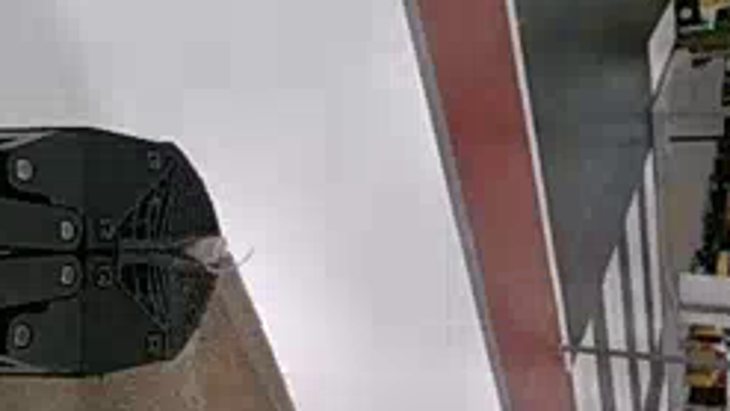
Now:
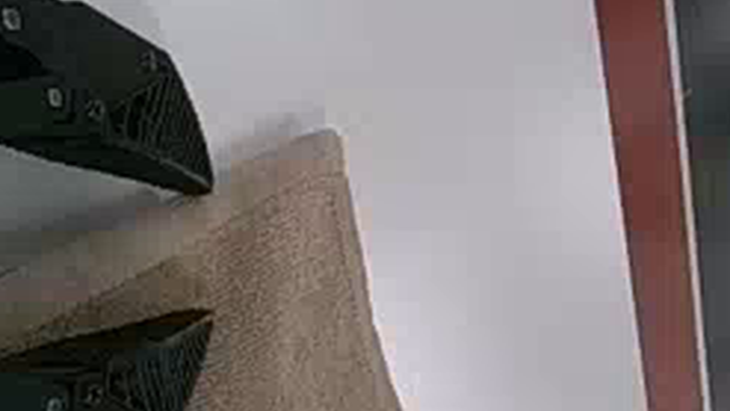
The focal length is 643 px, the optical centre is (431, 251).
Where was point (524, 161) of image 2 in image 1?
[354, 133]
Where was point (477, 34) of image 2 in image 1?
[304, 36]
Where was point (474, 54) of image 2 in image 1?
[303, 54]
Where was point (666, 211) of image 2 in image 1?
[510, 134]
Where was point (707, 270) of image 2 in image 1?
[552, 186]
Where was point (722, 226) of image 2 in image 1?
[562, 143]
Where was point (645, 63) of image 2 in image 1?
out of view
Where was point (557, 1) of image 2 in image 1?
out of view
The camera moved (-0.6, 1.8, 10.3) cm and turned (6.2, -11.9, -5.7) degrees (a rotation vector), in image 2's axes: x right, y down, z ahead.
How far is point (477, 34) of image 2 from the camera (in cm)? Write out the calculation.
Same point in image 1: (304, 36)
Lens distortion: small
Without the rotation = (304, 36) rotated by (-6.2, 11.9, 5.7) degrees = (458, 109)
Shift in y = 109 - 34 = 75 px
Pixels from centre = 109 - 251 = -142 px
Depth = (focal length * move down - pixels from centre * move ahead) / shift = (643 * 1.8 - (-142) * 10.3) / 75 = (1157.4 - (-1462.6)) / 75 = 2620 / 75 = 34.9 cm
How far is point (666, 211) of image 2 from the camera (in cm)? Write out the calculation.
Same point in image 1: (510, 134)
Lens distortion: small
Without the rotation = (510, 134) rotated by (-6.2, 11.9, 5.7) degrees = (657, 216)
Shift in x = 657 - 666 = -9 px, too small to triangulate
Depth by eye ~ 292.2 cm
